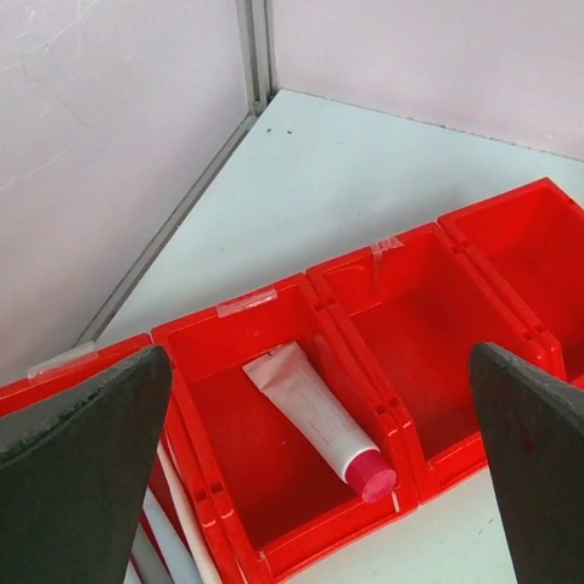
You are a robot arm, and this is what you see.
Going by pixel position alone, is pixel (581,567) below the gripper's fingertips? Yes.
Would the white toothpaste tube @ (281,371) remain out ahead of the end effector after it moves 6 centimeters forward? yes
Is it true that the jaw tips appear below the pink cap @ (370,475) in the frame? No.
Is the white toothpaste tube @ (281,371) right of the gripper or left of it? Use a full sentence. Horizontally, the white toothpaste tube @ (281,371) is offset from the gripper to the left.
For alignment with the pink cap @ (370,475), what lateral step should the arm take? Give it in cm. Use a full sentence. Centering the tool tip on the pink cap @ (370,475) calls for a sideways translation of 3.1 centimeters to the right.
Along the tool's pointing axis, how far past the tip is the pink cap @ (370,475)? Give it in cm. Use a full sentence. Along the tool axis, the pink cap @ (370,475) sits beyond the tool tip by 4.0 centimeters.
